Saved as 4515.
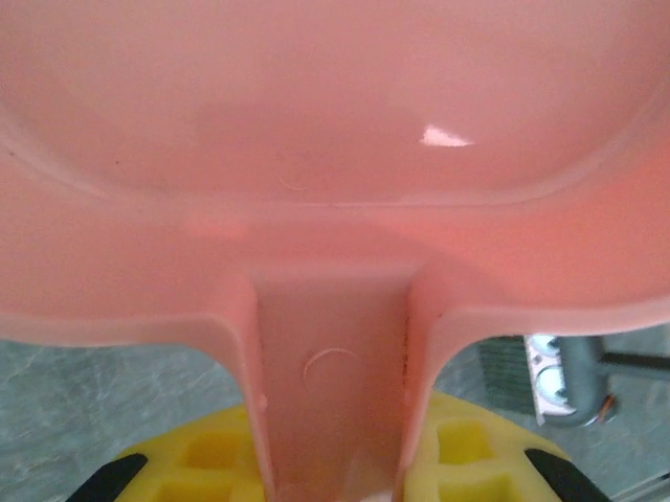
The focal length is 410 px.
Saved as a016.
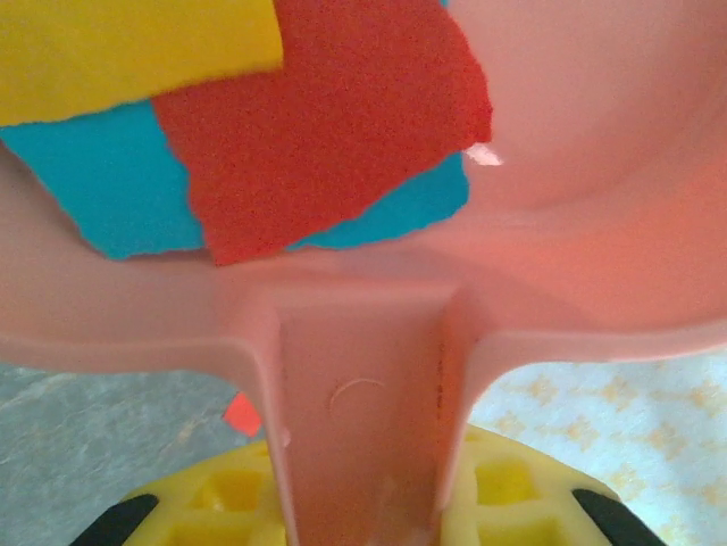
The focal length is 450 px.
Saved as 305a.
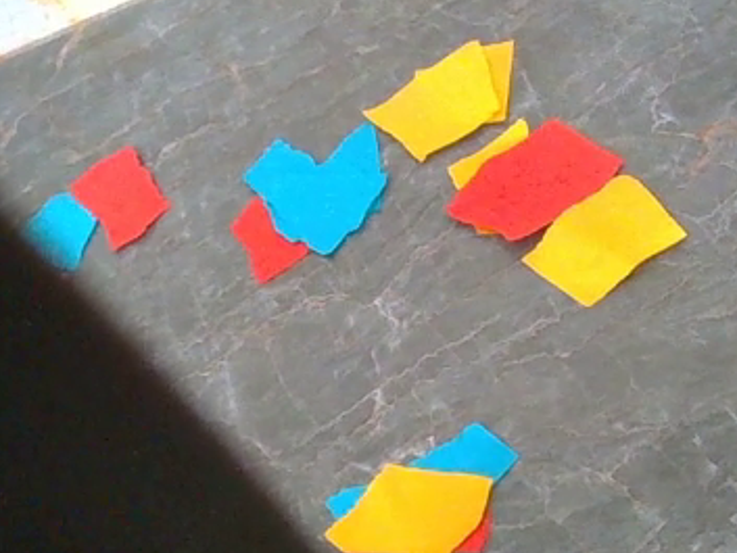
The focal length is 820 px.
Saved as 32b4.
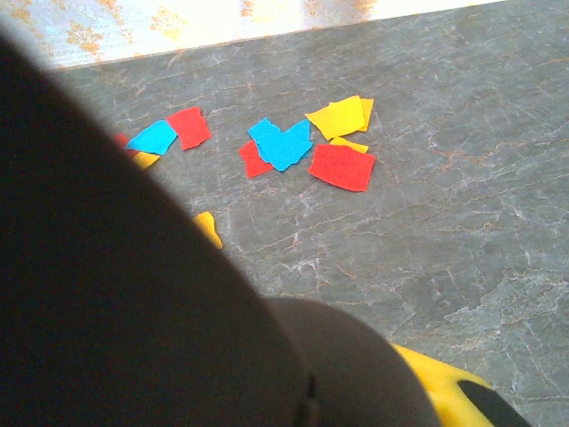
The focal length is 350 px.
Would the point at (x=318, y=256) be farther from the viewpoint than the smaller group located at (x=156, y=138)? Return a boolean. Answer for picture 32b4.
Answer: False
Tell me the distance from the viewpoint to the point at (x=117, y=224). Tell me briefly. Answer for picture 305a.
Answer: Depth: 0.445 metres.
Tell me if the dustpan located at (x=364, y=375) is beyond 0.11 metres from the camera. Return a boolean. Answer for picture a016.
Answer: False
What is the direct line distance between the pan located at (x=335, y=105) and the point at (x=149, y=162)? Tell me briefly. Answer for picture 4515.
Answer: That's roughly 0.035 metres.
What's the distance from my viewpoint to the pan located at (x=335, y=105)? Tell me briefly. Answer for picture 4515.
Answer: Maybe 0.072 metres.
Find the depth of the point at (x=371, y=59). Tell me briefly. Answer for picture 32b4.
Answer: Approximately 0.443 metres.
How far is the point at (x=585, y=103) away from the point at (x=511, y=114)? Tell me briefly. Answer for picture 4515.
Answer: Estimated: 0.013 metres.
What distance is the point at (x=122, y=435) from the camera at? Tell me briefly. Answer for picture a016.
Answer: Somewhere near 0.339 metres.
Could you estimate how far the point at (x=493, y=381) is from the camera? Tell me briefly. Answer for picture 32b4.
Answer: I'd say 0.234 metres.
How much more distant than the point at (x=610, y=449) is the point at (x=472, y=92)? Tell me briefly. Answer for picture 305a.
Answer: The point at (x=472, y=92) is 0.116 metres farther back.
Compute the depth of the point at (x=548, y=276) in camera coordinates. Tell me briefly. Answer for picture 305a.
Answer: Looks like 0.328 metres.
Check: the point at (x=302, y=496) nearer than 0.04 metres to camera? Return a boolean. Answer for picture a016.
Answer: False
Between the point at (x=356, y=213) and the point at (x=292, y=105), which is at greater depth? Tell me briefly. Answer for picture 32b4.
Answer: The point at (x=292, y=105) is further away.
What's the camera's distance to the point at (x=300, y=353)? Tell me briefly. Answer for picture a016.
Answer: Around 0.060 metres.
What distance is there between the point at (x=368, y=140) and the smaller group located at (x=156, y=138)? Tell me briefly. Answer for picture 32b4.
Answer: 0.258 metres or so.
